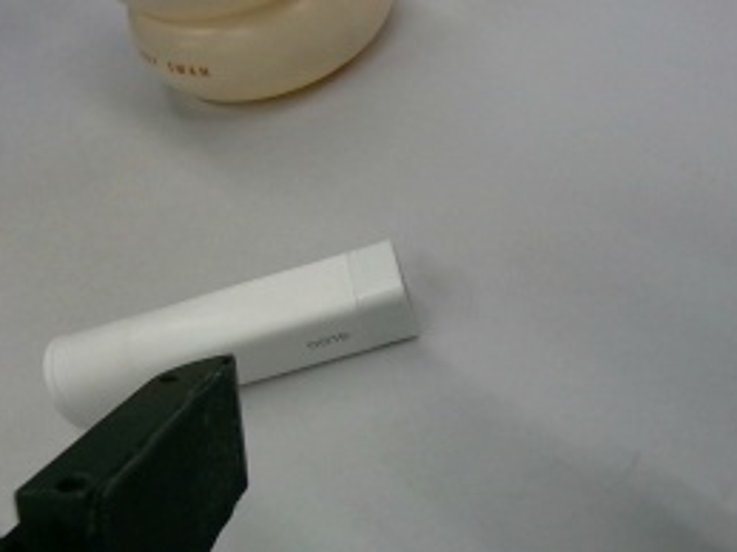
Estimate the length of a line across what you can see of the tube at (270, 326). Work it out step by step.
Physical size ≈ 8.8 cm
Endpoints: (50, 392), (405, 287)
Size in pixels = √((405 - 50)² + (392 - 287)²) = 370 px
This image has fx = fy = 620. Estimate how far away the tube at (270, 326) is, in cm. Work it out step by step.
Depth = focal length × physical size / size in pixels = 620 × 8.8 / 370 = 14.7 cm
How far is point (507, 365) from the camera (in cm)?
15.1
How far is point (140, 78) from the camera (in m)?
0.26
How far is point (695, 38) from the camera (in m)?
0.20
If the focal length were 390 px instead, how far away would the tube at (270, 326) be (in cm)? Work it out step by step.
Depth = focal length × physical size / size in pixels = 390 × 8.8 / 370 = 9.3 cm
